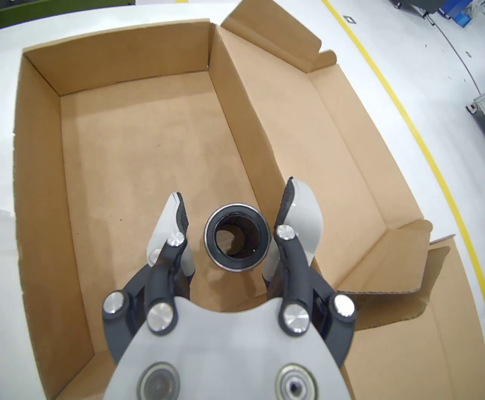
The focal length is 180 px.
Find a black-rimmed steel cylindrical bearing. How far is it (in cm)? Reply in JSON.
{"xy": [243, 217], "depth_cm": 14.4}
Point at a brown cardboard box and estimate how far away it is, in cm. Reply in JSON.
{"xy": [125, 118], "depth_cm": 22.4}
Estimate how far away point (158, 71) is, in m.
0.239
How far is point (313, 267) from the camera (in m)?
0.146
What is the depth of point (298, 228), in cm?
9.7
